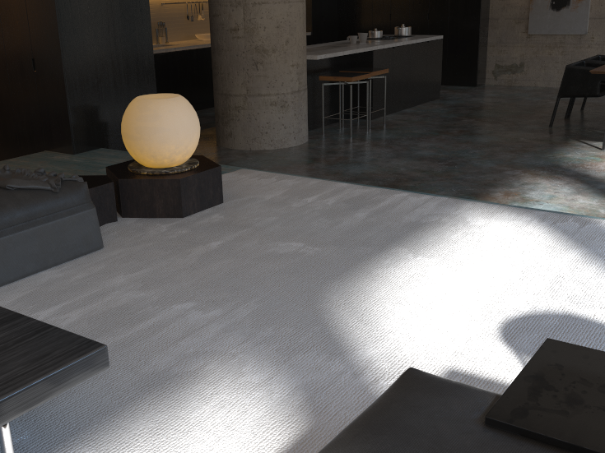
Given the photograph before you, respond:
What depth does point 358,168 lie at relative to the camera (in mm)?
7160

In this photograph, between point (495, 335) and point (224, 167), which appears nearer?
point (495, 335)

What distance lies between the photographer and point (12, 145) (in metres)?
6.34

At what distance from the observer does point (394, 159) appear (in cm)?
747

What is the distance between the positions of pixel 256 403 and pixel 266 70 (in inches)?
237

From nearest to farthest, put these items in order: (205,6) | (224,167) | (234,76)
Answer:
1. (224,167)
2. (234,76)
3. (205,6)

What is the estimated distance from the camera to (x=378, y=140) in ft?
27.6

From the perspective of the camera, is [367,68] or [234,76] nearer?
[234,76]

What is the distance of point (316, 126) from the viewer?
924cm

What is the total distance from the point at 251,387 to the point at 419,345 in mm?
642

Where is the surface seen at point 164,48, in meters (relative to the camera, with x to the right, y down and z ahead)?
(-1.97, -2.54, 10.34)

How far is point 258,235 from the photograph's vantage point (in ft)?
12.4

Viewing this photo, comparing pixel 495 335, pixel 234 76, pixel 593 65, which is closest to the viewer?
pixel 495 335

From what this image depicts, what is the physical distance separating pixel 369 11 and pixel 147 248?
10.7 m

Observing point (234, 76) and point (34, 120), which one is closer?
point (34, 120)

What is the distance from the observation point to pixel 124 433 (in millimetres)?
2099

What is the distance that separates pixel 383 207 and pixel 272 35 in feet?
13.3

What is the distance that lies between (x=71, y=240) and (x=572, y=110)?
8.28 metres

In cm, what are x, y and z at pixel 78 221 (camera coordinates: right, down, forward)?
(-108, -2, 350)

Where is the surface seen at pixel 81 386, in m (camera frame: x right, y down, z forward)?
(-0.72, 0.52, 2.35)

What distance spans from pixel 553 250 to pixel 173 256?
1.82m

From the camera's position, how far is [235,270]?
10.9ft

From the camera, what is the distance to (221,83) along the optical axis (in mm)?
8055
